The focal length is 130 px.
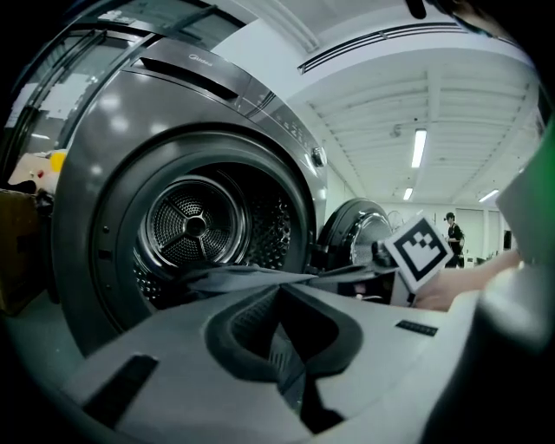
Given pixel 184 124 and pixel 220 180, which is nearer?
pixel 184 124

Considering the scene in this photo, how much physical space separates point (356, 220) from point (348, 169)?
3.627 meters

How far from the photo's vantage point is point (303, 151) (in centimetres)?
30.5

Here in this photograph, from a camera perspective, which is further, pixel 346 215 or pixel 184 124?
pixel 346 215

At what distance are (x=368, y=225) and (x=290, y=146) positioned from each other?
34.6cm

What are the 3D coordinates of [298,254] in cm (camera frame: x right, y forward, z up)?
(6.2, 38.2, -9.8)

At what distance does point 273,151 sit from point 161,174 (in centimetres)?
19.8

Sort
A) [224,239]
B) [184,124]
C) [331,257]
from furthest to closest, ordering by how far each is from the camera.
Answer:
[224,239] → [331,257] → [184,124]

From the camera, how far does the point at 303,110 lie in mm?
1667

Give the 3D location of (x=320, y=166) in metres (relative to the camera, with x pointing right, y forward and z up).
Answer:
(0.132, 0.381, 0.174)

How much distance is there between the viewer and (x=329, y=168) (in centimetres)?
281.6

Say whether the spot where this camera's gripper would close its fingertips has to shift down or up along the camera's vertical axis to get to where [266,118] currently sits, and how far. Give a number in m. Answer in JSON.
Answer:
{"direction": "up", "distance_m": 0.244}

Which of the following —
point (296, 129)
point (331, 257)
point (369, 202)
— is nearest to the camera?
point (296, 129)

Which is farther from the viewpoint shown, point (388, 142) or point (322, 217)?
point (388, 142)

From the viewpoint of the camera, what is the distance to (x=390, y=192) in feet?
13.442

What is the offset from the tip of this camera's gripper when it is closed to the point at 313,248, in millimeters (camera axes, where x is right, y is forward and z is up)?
(96, 263, -25)

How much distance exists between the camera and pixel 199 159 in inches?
6.31

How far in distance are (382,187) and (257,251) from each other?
17.186ft

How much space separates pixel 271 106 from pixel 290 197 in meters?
0.206

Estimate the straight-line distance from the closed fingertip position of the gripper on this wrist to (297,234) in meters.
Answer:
0.276

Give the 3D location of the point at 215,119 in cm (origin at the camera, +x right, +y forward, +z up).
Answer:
(-8.8, 14.7, 14.4)

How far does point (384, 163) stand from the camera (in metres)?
2.643

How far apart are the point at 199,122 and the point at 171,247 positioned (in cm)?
56.6

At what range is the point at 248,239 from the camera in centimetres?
72.0

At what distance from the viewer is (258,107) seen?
192 mm

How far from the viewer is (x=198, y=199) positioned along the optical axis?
56.2 cm

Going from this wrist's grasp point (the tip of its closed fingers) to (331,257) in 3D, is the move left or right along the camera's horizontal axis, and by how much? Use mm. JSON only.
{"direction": "right", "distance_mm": 147}
